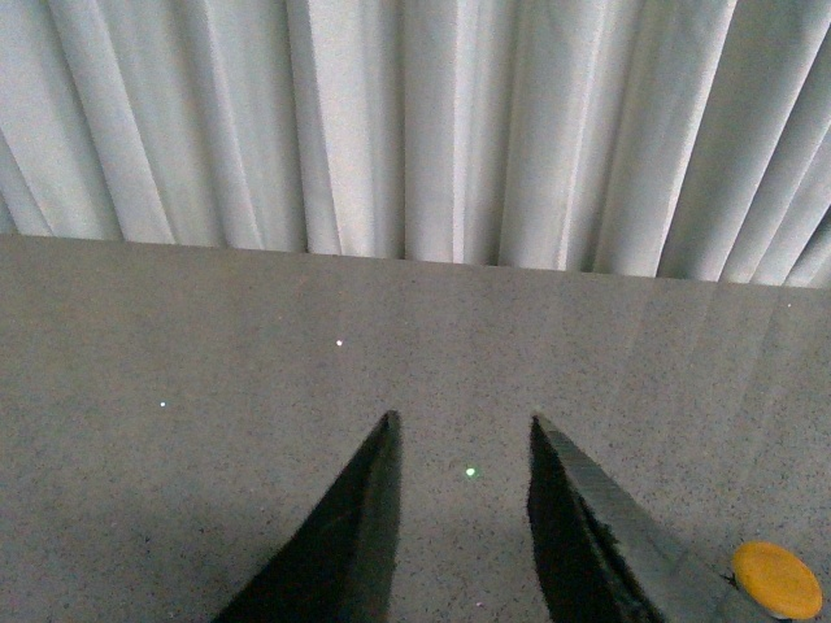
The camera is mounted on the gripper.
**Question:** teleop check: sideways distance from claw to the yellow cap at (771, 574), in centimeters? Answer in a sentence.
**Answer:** The side-to-side move that centers the gripper on the yellow cap at (771, 574) is 17.0 centimeters right.

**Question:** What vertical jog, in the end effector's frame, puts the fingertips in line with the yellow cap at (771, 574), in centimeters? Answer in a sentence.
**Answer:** For the arm to point straight at the yellow cap at (771, 574), its up/down shift in the gripper frame is 17.0 centimeters down.

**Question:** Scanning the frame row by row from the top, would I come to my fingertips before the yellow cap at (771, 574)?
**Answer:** Yes.

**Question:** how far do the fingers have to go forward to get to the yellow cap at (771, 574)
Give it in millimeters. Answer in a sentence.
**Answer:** The forward distance from the fingertips along the tool axis to the yellow cap at (771, 574) is 81 millimeters.

